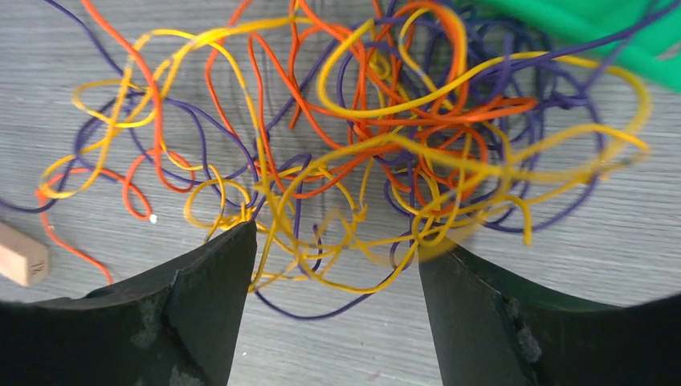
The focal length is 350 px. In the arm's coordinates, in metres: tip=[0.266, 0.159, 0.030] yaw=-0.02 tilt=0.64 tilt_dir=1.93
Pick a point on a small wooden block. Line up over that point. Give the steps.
Small wooden block: at (24, 257)
Spot straight below the gripper: (345, 220)
Offset right in the picture ~ -0.200 m
Offset up in the picture ~ -0.041 m
Picture right, in the arm's axes = (cos(yaw), sin(yaw)) = (cos(-0.02), sin(-0.02)) = (1.000, -0.020)
Picture up, in the arm's axes = (-sin(yaw), cos(yaw)) = (0.020, 1.000)
Move = offset right * picture right + offset up * picture up = -0.200 * (1.000, -0.020) + (-0.041) * (0.020, 1.000) = (-0.201, -0.037) m
New position = tip + move = (0.266, 0.159) + (-0.201, -0.037) = (0.065, 0.122) m
Distance to move = sqrt((-0.201)**2 + (-0.037)**2) = 0.204 m
Lined up before moving (within 0.02 m)? 0.204 >= 0.02, so no
